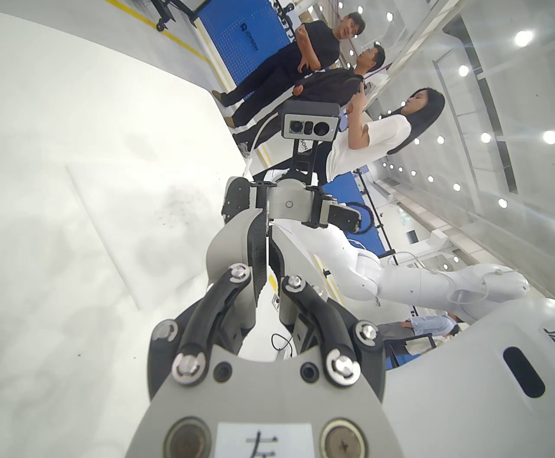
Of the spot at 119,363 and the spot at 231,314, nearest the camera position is the spot at 231,314.
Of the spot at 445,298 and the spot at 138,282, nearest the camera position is the spot at 138,282.
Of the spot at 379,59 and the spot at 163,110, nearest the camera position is the spot at 163,110.
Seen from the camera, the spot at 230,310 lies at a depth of 8.4 centimetres.
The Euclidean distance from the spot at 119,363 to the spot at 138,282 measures 9.2 centimetres.
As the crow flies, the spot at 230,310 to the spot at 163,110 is 49.6 centimetres.
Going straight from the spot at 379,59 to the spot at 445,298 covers 203.8 centimetres.
